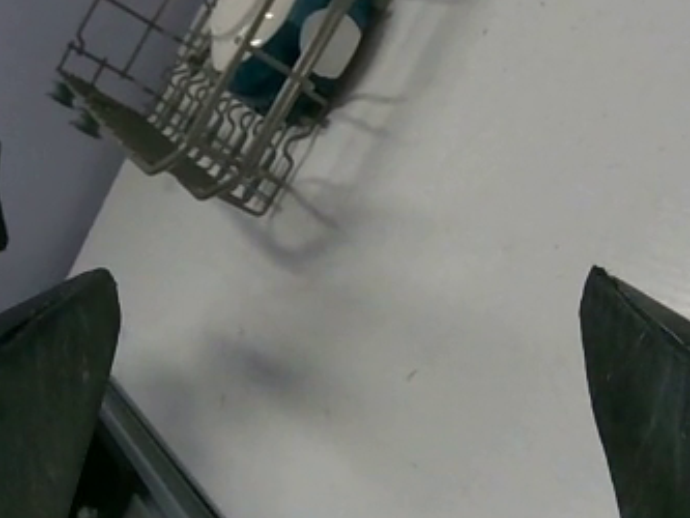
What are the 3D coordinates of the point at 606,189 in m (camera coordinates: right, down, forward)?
(0.099, -0.026, 0.303)

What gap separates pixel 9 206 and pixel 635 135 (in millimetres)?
679

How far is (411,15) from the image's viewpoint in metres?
0.475

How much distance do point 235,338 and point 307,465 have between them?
124mm

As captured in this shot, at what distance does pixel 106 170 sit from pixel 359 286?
520mm

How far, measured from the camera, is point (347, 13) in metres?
0.479

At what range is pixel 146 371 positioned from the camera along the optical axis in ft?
1.923

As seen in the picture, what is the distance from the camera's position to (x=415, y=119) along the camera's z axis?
42.9 centimetres

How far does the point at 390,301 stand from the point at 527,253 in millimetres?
84

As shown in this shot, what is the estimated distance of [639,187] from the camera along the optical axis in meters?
0.291

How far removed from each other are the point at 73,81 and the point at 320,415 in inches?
18.69

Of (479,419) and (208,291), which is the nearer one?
(479,419)

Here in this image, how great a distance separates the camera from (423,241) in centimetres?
38.4

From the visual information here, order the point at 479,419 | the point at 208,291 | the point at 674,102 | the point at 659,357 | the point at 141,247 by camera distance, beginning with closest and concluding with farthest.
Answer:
the point at 659,357, the point at 674,102, the point at 479,419, the point at 208,291, the point at 141,247

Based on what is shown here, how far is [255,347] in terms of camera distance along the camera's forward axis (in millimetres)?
473

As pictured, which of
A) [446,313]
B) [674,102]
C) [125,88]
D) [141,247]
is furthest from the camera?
[125,88]

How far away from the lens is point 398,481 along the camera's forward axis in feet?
1.110

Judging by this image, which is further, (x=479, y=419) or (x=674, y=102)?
(x=479, y=419)

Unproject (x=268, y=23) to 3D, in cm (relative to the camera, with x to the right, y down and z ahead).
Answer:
(-4.6, -14.0, 47.8)

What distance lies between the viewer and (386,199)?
422 mm

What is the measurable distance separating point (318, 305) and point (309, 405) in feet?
0.181

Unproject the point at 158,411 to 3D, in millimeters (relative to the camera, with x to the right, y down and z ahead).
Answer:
(-121, 98, 545)

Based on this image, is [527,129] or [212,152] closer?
[527,129]
